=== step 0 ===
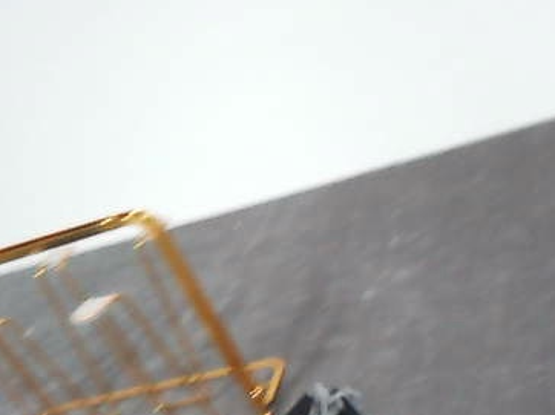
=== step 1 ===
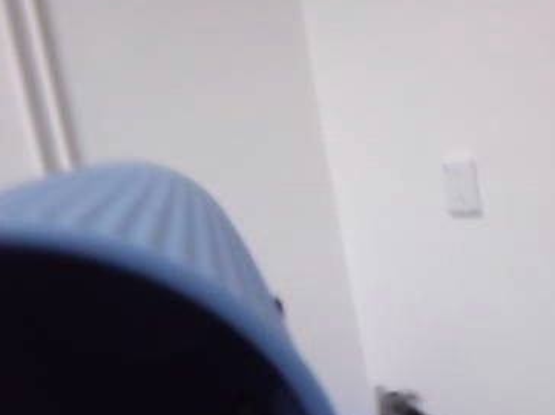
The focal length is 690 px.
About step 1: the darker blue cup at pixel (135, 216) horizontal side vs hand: left
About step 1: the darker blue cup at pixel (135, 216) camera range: 4.4 inches
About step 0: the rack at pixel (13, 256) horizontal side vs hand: left
